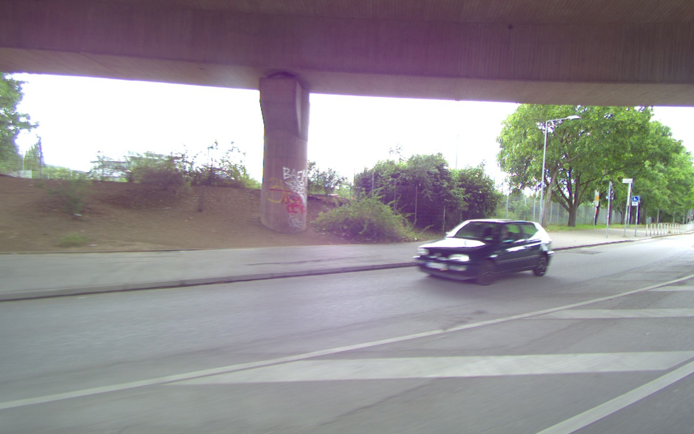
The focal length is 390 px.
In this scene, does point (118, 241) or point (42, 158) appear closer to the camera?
point (118, 241)

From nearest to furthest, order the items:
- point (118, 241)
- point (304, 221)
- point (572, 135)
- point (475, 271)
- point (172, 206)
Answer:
point (475, 271)
point (118, 241)
point (172, 206)
point (304, 221)
point (572, 135)

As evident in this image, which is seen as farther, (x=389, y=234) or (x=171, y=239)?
(x=389, y=234)

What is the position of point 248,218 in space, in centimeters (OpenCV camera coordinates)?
(-426, 6, 1678)

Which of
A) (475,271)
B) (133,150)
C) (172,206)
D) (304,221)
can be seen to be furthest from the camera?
(133,150)

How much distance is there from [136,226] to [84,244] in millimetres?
2242

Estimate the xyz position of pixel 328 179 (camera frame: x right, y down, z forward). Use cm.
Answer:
(-104, -207, 2252)

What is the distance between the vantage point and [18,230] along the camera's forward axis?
12.1m

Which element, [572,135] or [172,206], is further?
[572,135]

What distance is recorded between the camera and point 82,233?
12333 millimetres

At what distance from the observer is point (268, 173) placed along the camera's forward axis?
16.4 metres

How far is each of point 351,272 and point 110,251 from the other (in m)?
6.70

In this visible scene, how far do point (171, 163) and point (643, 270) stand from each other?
59.0ft

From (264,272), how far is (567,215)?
126 feet

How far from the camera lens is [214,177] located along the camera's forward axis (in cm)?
2086

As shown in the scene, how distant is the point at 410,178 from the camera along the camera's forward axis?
2262cm

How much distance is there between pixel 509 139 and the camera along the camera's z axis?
108 feet

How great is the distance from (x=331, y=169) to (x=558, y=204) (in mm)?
27592

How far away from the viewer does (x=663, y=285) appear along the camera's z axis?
871 cm

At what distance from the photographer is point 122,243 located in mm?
12052

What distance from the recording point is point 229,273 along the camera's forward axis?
28.4 feet

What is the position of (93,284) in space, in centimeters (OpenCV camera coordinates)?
(-472, 121, 724)

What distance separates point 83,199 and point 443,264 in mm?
13698
